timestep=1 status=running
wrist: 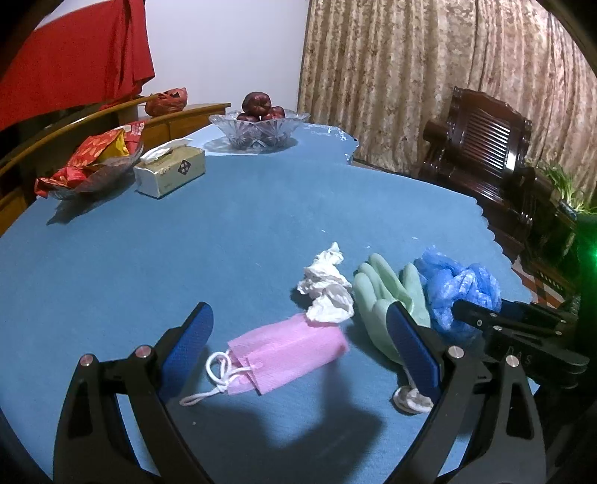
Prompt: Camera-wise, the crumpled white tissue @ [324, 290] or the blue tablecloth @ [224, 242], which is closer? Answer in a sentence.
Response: Of the crumpled white tissue @ [324, 290] and the blue tablecloth @ [224, 242], the shallower in depth is the crumpled white tissue.

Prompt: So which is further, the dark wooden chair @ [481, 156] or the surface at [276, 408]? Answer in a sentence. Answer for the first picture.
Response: Between the dark wooden chair @ [481, 156] and the surface at [276, 408], the object deeper in the scene is the dark wooden chair @ [481, 156].

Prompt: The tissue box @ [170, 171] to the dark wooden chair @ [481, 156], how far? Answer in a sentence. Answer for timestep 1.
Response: As the crow flies, the tissue box @ [170, 171] to the dark wooden chair @ [481, 156] is 73.0 inches.

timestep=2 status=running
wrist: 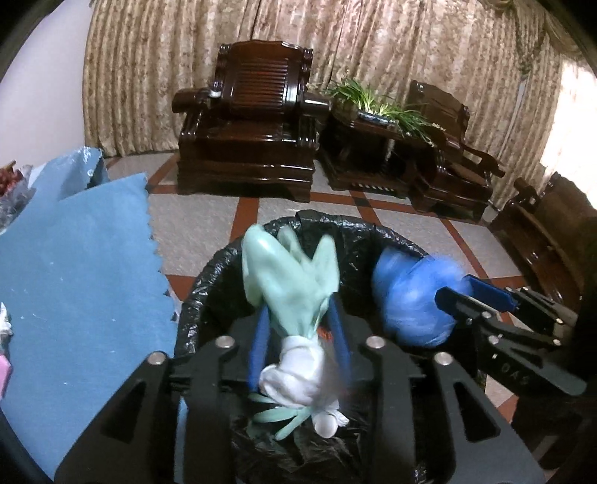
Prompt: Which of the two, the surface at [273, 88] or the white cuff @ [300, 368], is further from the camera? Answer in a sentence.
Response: Comparing the surface at [273, 88] with the white cuff @ [300, 368], the object at greater depth is the surface at [273, 88].

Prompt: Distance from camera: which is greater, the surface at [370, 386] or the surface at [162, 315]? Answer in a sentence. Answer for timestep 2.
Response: Between the surface at [370, 386] and the surface at [162, 315], the more distant from the lens is the surface at [162, 315].

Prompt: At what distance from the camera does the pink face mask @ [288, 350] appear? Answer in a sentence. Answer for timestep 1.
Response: The range from the camera to the pink face mask @ [288, 350] is 5.4 inches.

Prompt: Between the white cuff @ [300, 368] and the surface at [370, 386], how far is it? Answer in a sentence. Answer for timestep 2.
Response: The segment joining the surface at [370, 386] and the white cuff @ [300, 368] has a length of 1.6 inches.

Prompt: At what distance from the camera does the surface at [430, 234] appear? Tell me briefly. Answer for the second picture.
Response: The depth of the surface at [430, 234] is 52.6 inches.

